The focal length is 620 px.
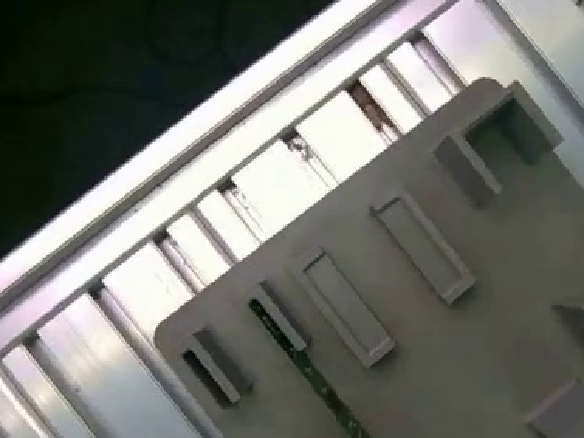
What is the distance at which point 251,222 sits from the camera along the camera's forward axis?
1.005ft

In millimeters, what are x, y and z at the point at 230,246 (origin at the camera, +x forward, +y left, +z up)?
(303, 29, -14)

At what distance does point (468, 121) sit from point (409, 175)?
4.6cm

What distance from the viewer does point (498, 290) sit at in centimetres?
28.3

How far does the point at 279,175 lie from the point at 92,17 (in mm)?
1010

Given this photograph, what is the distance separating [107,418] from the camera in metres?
0.301

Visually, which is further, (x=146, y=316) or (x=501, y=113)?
(x=146, y=316)

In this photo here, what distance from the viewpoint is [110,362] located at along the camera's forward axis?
0.303 metres

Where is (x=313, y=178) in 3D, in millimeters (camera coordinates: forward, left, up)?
(304, -11, 20)

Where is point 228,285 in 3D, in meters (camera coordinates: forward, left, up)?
(0.294, 0.029, -0.032)

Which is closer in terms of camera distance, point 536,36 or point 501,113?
point 501,113

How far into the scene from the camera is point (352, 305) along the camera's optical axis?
27.9cm

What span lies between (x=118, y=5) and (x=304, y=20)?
13.47 inches

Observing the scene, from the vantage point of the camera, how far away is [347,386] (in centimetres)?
28.6

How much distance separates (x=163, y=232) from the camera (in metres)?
0.310

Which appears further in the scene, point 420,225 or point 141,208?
point 141,208

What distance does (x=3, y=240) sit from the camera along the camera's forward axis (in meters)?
1.166

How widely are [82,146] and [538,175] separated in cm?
101.4

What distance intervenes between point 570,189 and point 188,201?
0.186 metres

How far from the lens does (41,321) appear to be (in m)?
0.309

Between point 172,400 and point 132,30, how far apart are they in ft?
3.294
